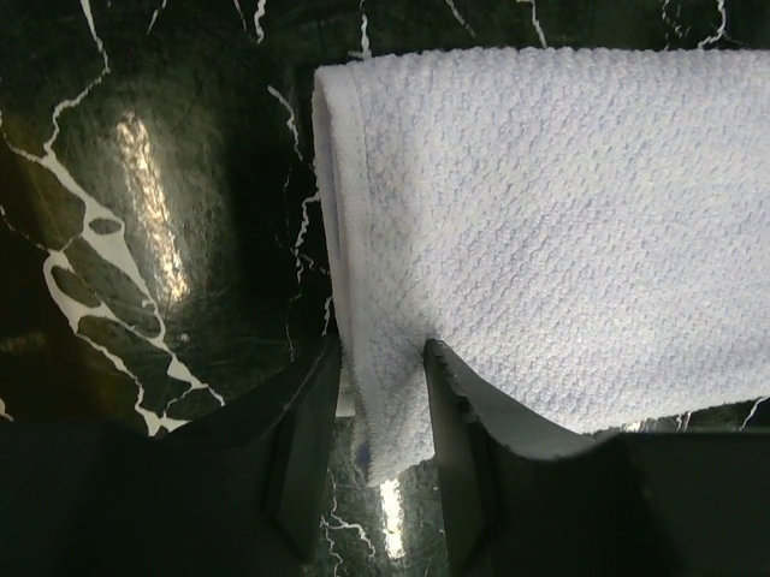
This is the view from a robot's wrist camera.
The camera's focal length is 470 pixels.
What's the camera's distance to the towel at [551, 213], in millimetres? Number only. 137
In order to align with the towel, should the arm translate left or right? right
